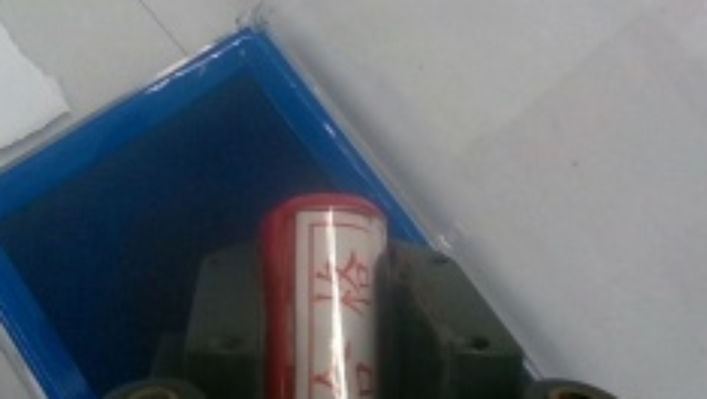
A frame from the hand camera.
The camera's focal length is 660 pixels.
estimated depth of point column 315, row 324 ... 9.0 cm.
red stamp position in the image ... column 321, row 340
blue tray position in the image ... column 19, row 225
